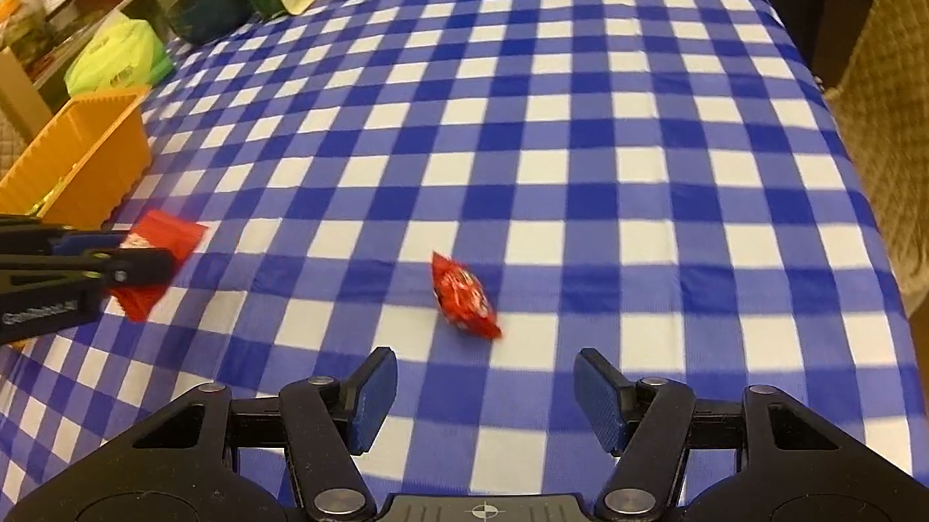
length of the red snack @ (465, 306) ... 43 millimetres
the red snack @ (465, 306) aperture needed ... 21 millimetres
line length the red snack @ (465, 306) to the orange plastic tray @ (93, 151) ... 323 millimetres
